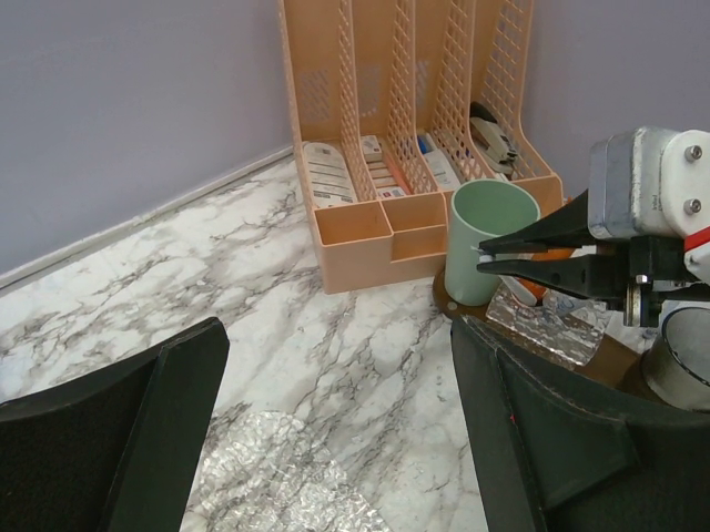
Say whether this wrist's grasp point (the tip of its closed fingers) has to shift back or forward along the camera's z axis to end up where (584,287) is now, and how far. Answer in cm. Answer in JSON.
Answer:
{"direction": "forward", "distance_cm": 7.8}

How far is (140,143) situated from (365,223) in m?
0.330

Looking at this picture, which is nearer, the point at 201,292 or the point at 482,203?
the point at 482,203

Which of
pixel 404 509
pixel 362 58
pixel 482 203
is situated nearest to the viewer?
pixel 404 509

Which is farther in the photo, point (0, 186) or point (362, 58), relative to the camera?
point (362, 58)

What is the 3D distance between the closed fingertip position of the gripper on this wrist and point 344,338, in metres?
0.361

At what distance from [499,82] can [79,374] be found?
68.8 centimetres

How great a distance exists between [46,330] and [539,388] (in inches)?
23.10

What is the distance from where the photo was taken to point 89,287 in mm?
549

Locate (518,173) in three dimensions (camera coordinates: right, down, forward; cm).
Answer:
(23.9, -14.7, 64.9)

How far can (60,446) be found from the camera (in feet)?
0.216

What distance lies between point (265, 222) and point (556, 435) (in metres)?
0.593

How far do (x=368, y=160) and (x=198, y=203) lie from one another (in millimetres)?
280

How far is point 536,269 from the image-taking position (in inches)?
10.70

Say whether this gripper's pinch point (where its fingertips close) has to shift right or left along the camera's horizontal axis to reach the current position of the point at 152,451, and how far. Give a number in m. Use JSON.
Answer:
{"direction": "left", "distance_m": 0.039}

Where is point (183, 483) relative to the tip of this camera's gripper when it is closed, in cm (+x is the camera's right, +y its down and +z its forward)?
(-3.9, 3.7, -3.7)

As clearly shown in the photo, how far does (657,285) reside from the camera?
8.18 inches

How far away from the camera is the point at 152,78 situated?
1.808ft

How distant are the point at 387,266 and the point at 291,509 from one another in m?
0.279

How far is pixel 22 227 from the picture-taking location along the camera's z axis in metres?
0.551

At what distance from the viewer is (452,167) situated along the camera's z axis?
2.228 feet

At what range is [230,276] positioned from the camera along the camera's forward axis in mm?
564

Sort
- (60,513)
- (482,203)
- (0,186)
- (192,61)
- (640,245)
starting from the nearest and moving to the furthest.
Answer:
(60,513), (640,245), (482,203), (0,186), (192,61)

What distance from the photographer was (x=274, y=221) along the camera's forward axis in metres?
0.635

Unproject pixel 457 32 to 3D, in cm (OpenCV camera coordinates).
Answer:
(13.8, -33.6, 60.5)

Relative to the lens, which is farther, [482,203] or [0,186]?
[0,186]

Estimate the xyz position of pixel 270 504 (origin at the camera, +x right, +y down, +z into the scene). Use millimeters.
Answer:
(-80, 210, 389)
